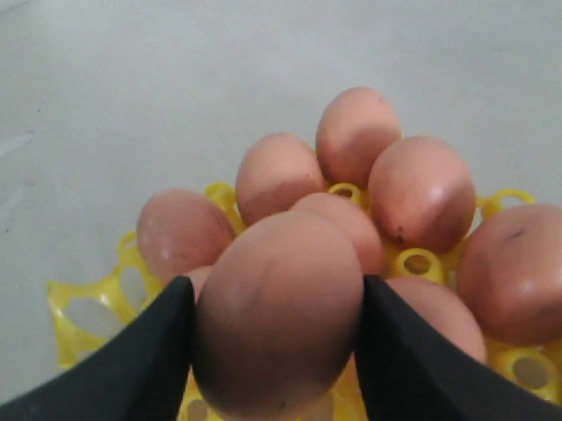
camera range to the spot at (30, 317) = 26.1 cm.
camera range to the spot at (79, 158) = 36.3 cm.
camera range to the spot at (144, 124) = 37.4 cm.
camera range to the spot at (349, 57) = 36.8 cm.
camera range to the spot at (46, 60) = 52.4 cm.
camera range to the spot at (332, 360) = 10.0 cm.
